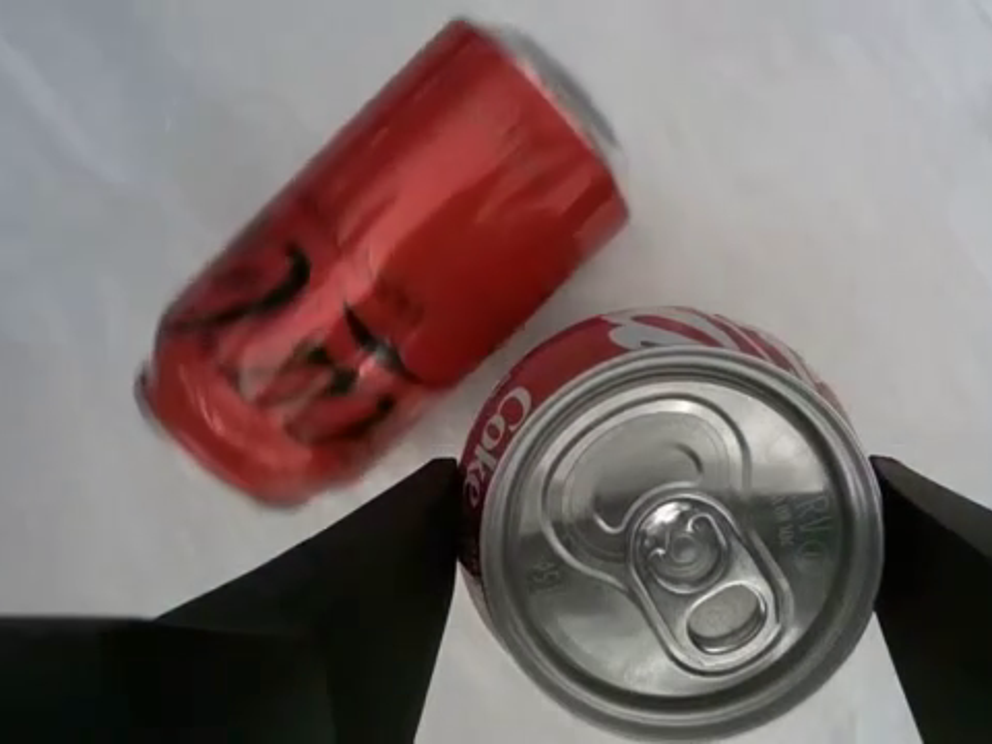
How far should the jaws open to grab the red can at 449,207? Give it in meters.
0.06 meters
